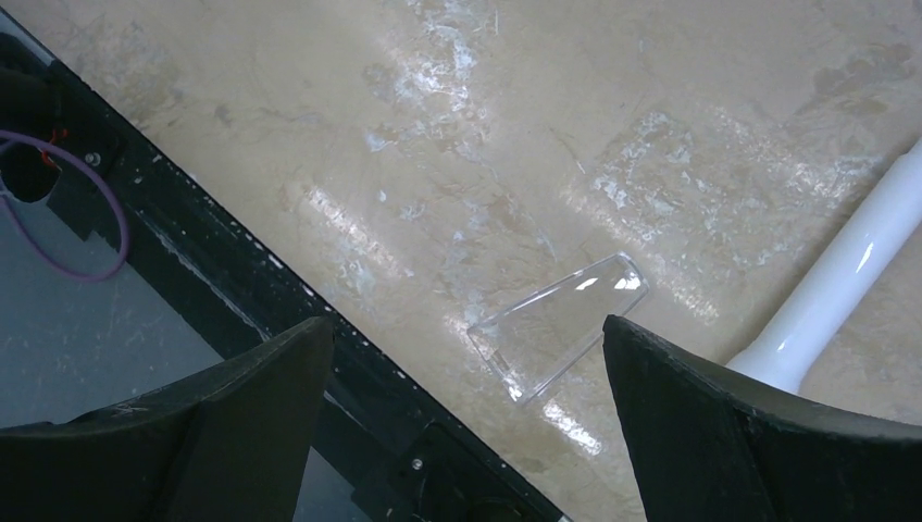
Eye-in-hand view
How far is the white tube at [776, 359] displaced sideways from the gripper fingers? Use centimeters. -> Something like 21cm right.
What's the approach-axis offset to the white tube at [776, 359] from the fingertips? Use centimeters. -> Close to 9cm.
